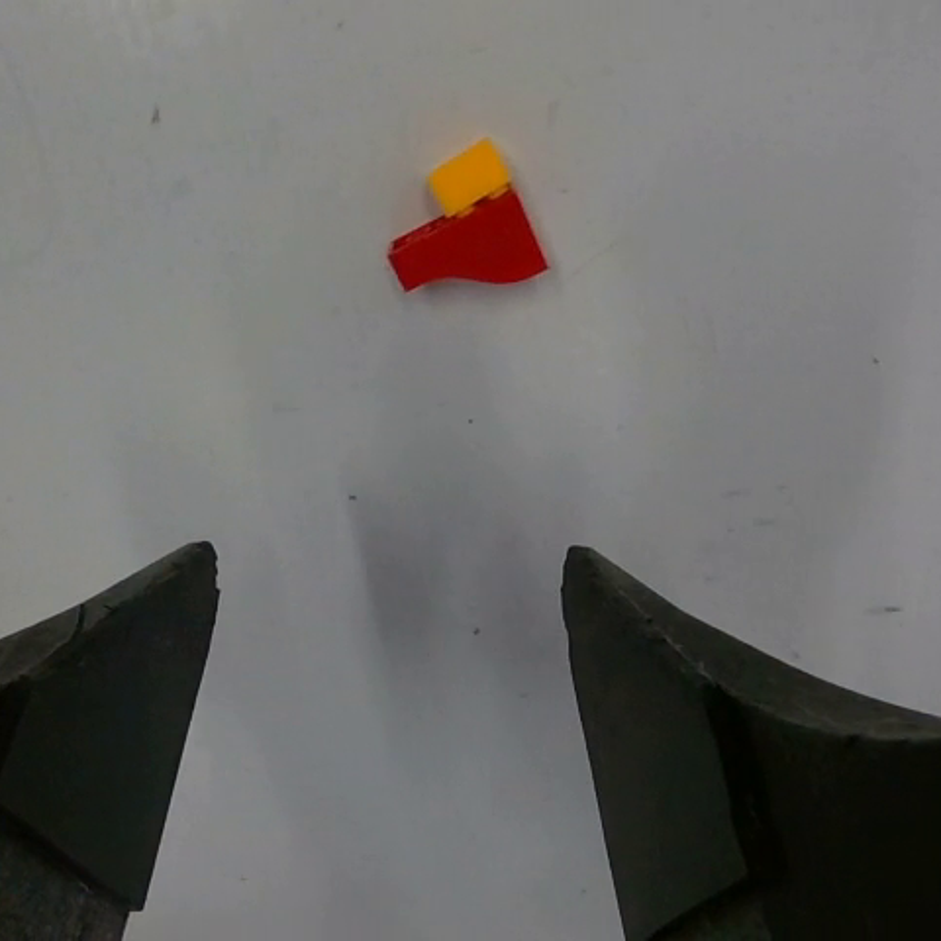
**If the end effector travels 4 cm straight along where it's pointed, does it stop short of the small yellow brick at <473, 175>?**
Yes.

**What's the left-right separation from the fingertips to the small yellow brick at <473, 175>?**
Maybe 1.8 cm to the right.

